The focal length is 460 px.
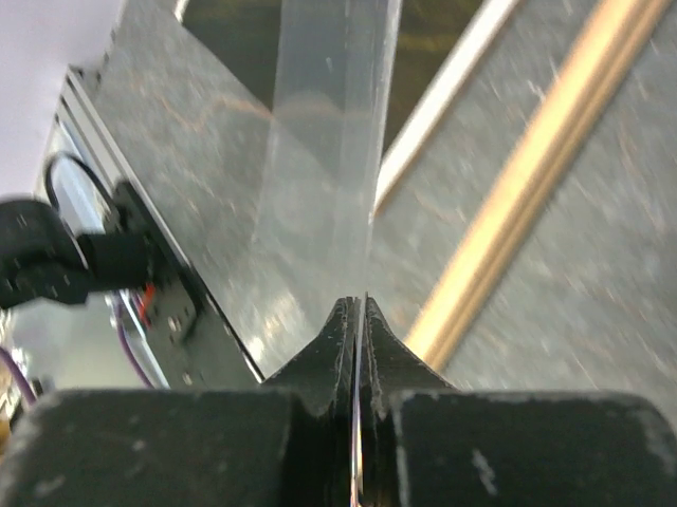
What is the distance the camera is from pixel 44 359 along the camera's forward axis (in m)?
0.698

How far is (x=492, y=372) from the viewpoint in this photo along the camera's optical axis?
250 mm

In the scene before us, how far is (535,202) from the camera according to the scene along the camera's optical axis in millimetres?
227

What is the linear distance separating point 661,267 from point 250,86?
1.032ft

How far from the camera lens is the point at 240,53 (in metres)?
0.381

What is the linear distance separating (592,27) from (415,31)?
0.102 m

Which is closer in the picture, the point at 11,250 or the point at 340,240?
the point at 340,240

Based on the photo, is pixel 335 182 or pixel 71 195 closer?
pixel 335 182

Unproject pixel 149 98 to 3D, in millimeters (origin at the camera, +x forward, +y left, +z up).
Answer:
(480, 194, 160)

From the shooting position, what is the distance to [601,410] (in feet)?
0.105

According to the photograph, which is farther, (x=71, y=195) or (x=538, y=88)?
(x=71, y=195)

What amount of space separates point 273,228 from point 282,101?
0.098 meters

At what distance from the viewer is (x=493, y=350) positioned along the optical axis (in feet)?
0.817

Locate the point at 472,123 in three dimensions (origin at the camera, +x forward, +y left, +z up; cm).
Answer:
(25.3, -7.5, 7.3)

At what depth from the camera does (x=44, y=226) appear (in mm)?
384

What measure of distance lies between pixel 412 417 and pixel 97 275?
0.443 meters

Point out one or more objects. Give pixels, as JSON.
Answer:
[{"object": "thin clear sheet", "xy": [328, 158]}]

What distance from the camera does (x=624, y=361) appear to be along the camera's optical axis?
0.680 ft
